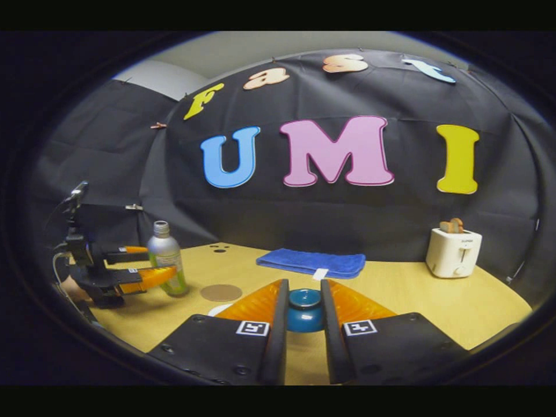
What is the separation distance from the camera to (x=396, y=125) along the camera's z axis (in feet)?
1.22

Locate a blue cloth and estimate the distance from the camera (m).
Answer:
(311,263), 0.503 m

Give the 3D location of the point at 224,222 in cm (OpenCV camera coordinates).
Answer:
(-25.4, 7.1, 79.7)

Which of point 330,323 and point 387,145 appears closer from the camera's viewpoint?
point 330,323

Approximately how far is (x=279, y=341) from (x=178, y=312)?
1.063 feet

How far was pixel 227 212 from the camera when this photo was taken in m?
0.77

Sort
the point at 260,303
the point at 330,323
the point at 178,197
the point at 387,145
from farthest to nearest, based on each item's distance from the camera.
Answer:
1. the point at 178,197
2. the point at 387,145
3. the point at 260,303
4. the point at 330,323

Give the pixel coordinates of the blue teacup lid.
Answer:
(304, 306)

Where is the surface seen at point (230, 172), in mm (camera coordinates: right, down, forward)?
(-204, -173, 713)

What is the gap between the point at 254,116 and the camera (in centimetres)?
60.2

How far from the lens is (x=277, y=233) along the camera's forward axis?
0.67 metres

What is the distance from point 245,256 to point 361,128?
2.099ft

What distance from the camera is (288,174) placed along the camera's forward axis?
59.2cm

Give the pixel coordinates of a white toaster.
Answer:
[453,252]

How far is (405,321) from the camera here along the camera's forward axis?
4.8 cm

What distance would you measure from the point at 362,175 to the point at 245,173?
1.420 feet

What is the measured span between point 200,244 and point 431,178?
1096 mm

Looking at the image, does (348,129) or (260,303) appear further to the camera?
(348,129)

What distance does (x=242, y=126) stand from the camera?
0.64 metres

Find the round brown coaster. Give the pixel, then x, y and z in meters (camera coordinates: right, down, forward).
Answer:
[220,292], at (-0.145, 0.221, 0.355)

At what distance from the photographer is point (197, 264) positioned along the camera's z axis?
55.0 cm
